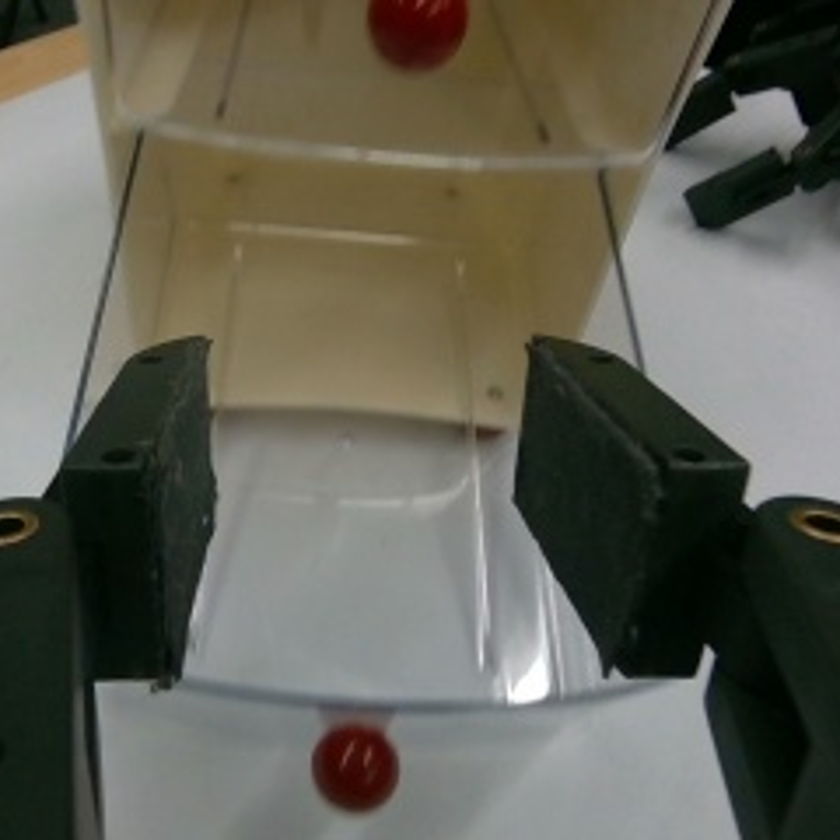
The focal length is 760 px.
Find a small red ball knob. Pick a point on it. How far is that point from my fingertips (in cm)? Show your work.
Where the fingertips would meet: at (383, 434), depth ≈ 11.2 cm
Small red ball knob: at (355, 761), depth ≈ 14.5 cm
Ahead = object depth − fingertip depth = 14.5 − 11.2 = 3.3 cm
Right of the fingertips ≈ -0.2 cm
Down from the fingertips ≈ 6.3 cm
Total distance = √(ahead² + right² + down²) = √(3.3² + (-0.2)² + 6.3²) = 7.1 cm
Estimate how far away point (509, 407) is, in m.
0.240
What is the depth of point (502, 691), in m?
0.193
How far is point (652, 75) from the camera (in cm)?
16.5
